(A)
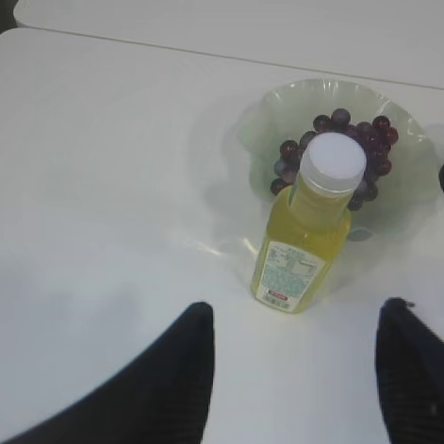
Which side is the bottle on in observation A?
right
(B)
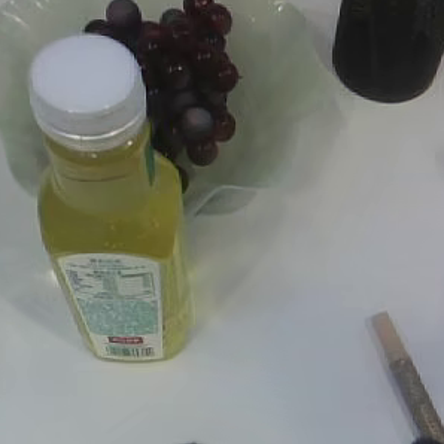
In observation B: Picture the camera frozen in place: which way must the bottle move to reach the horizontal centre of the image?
right
